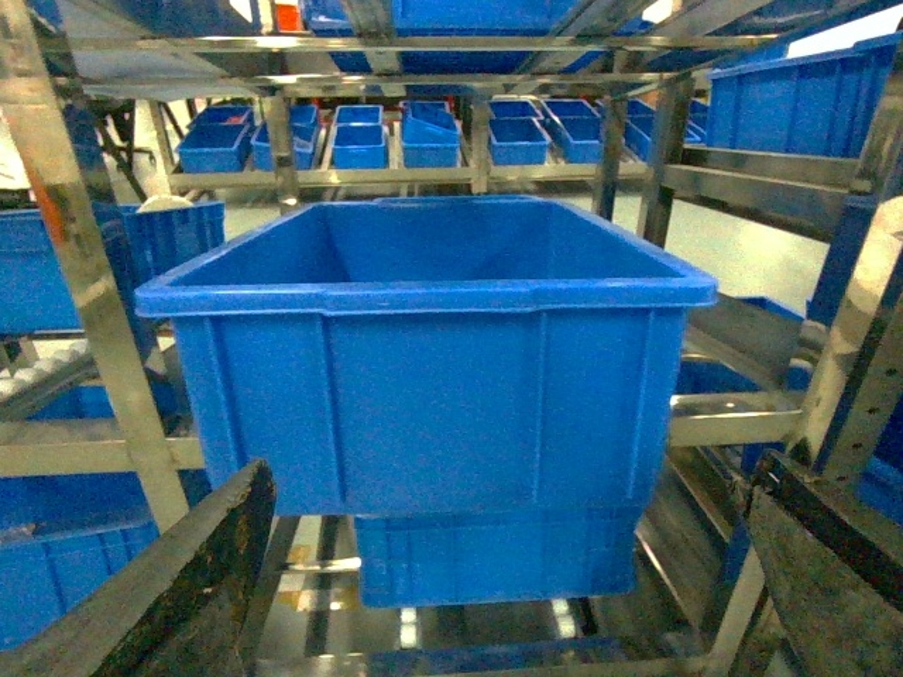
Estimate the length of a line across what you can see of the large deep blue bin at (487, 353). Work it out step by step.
Real span ≈ 31.1 cm
Edges: (184, 361), (679, 349)
Span in the image = √((679 − 184)² + (361 − 349)²) = 495 px
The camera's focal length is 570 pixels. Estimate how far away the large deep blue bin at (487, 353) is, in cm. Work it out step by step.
Depth = focal length × real span / span in the image = 570 × 31.1 / 495 = 35.8 cm
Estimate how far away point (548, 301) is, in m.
0.331
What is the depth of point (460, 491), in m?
0.395
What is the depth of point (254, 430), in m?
0.370
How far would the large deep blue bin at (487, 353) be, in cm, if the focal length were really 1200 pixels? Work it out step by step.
Depth = focal length × real span / span in the image = 1200 × 31.1 / 495 = 75.4 cm
